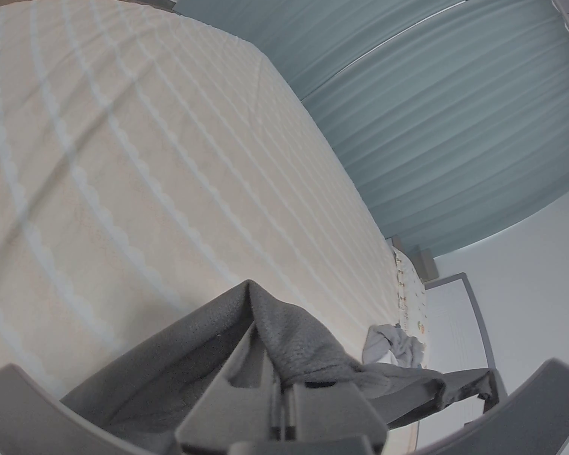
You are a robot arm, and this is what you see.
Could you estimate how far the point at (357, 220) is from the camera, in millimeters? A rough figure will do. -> The point at (357, 220) sits about 863 mm away.
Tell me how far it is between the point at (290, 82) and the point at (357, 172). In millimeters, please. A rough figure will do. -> 824 mm
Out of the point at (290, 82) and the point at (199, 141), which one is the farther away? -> The point at (290, 82) is deeper.
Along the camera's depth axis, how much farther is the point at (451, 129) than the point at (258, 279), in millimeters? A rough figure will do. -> The point at (451, 129) is 659 mm farther back.
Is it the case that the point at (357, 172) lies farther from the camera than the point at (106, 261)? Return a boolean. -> True
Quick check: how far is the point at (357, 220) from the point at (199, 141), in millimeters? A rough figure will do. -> Around 749 mm, point to point.
